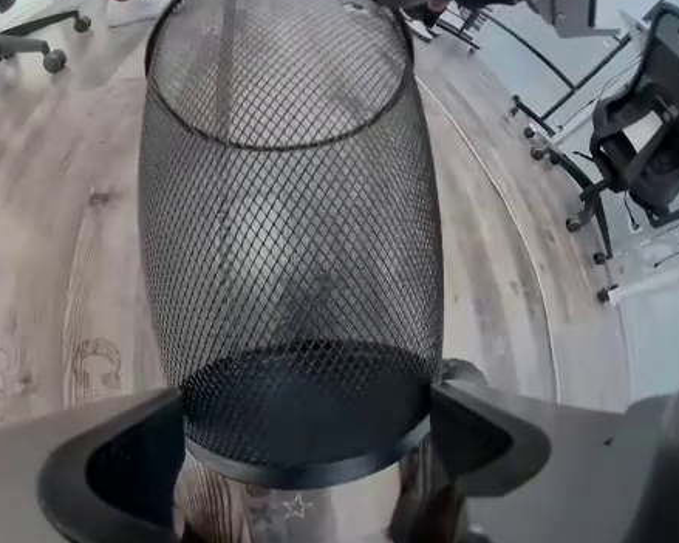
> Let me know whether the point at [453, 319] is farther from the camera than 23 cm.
Yes.
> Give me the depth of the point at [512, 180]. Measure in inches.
26.6 in.
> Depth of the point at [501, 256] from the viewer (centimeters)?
48.3 cm.
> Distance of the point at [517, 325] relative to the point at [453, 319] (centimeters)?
19.8 cm.
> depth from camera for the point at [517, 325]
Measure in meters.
0.430 m.
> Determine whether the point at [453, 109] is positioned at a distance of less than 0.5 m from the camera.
No.
